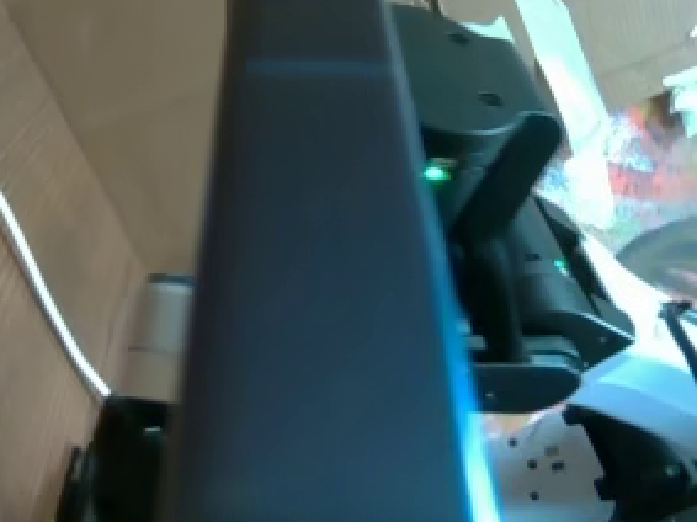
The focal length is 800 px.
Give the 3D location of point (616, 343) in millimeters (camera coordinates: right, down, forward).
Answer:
(98, 31, 310)

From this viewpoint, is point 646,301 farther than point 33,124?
No

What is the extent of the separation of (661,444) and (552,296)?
217mm

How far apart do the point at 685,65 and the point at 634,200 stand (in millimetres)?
179

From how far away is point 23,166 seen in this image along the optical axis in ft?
2.422

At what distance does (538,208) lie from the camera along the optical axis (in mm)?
319

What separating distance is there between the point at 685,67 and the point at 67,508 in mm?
861

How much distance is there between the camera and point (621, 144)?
105.3cm

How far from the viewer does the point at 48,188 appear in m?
0.776

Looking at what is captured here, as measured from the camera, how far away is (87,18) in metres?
0.862

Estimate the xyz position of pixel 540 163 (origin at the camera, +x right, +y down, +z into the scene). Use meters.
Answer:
(0.055, -0.029, 0.245)

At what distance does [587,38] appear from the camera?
3.219ft

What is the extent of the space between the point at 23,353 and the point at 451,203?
0.476 metres

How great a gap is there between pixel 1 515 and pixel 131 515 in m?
0.338

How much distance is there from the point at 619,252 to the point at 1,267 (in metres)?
0.816

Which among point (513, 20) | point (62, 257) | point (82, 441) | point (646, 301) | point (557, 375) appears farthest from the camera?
point (513, 20)

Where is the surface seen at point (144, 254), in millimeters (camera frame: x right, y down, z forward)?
(-264, -8, 1008)

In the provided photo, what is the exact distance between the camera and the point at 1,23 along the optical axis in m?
0.814

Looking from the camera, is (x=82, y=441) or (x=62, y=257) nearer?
(x=82, y=441)

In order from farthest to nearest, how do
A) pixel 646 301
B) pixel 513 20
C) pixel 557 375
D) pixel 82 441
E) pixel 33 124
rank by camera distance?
pixel 513 20 → pixel 33 124 → pixel 82 441 → pixel 646 301 → pixel 557 375

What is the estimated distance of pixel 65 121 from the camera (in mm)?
899

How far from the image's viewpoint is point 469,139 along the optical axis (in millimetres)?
210

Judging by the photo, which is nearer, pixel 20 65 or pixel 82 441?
pixel 82 441
